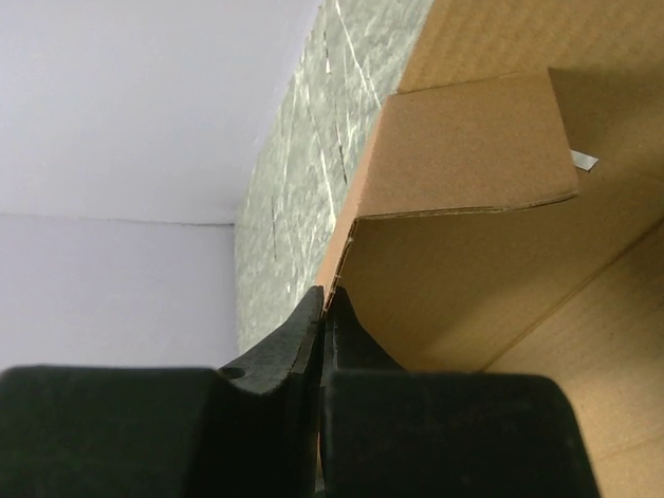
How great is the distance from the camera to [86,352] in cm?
71.5

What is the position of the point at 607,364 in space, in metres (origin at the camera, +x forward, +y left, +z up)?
(0.144, -0.098, -0.041)

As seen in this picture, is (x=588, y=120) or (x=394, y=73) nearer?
(x=588, y=120)

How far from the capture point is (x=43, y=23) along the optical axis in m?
0.461

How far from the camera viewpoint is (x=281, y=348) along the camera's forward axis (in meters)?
0.089

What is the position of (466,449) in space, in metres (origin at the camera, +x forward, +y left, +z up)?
(0.029, -0.010, -0.014)

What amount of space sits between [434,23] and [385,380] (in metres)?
0.087

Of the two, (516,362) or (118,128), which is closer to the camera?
(516,362)

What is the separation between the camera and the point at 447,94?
0.099 meters

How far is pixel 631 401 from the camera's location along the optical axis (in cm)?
13.7

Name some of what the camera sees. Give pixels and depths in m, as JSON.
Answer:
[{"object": "box", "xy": [461, 270], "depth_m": 0.153}]

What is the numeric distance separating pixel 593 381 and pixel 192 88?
1.892 ft

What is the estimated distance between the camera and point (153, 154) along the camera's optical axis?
68.7cm

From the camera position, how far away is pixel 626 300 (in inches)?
5.46

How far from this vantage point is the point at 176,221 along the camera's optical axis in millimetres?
876

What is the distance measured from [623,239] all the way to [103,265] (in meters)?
0.835

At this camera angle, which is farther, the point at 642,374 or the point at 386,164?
the point at 642,374

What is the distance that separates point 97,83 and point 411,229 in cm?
56.4
